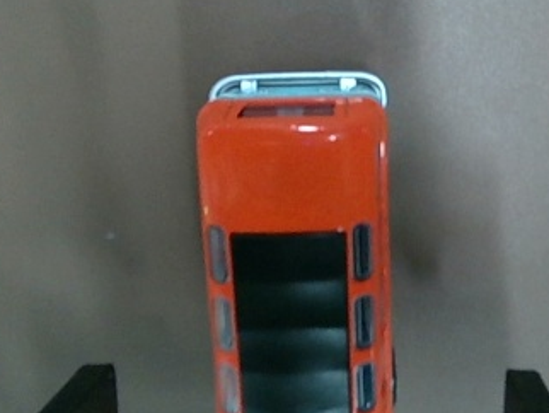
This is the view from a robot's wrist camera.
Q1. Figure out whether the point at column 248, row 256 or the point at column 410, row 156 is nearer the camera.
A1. the point at column 248, row 256

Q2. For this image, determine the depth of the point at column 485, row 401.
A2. around 0.226m

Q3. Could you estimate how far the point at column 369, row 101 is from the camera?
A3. around 0.155m

